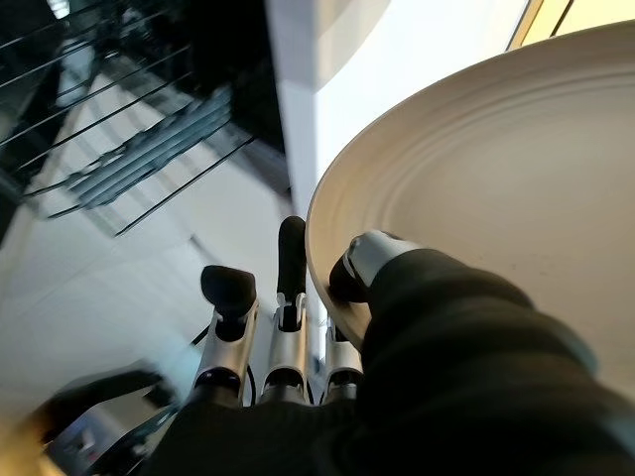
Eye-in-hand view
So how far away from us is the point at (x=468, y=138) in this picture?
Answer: About 172 mm.
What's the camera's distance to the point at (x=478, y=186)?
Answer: About 166 mm.
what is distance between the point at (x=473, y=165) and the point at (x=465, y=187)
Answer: About 14 mm.
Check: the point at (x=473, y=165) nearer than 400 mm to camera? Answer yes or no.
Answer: Yes.
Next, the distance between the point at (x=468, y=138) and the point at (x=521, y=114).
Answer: About 30 mm.
